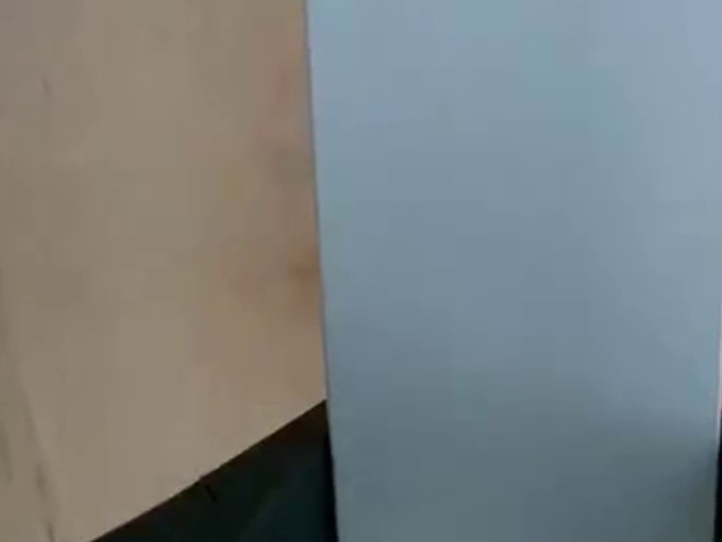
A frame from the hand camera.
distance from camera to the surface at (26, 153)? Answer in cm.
around 17.3 cm
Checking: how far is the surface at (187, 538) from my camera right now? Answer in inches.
around 2.5 in
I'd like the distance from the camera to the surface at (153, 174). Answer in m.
around 0.174 m
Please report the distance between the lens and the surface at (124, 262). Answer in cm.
around 17.8 cm
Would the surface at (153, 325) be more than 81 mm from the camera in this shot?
yes
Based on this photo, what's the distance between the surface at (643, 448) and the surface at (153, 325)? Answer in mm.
around 134 mm
